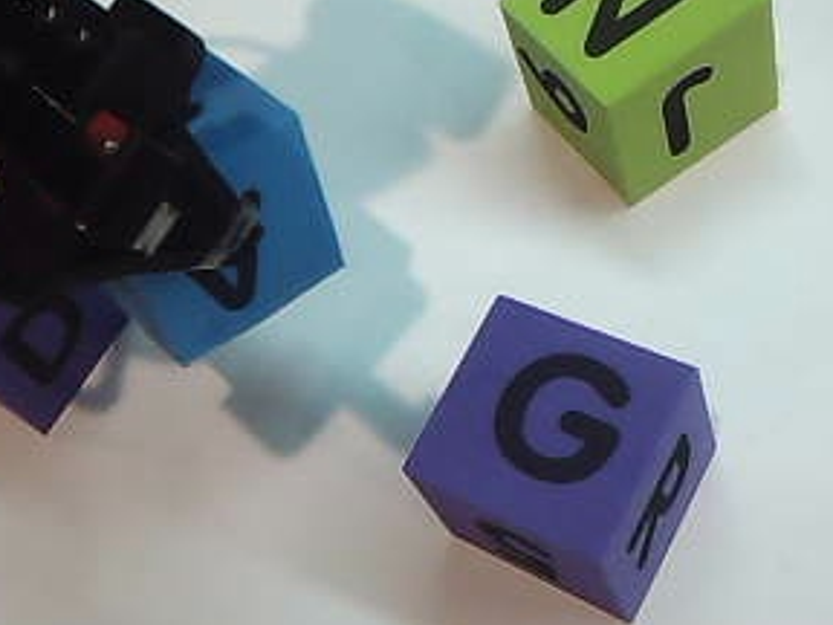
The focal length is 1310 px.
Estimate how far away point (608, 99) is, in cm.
33.8
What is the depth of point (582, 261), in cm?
37.4
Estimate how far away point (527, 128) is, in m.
0.403
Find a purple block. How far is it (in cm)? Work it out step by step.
Location: (562, 452)
Opposite edges: (449, 388), (687, 507)
Apparent size = √((687 - 449)² + (507 - 388)²) = 266 px
Actual size ≈ 6.5 cm
Distance = focal length · actual size / apparent size = 1310 · 6.5 / 266 = 32.0 cm
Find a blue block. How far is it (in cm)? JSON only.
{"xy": [247, 131], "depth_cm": 30.1}
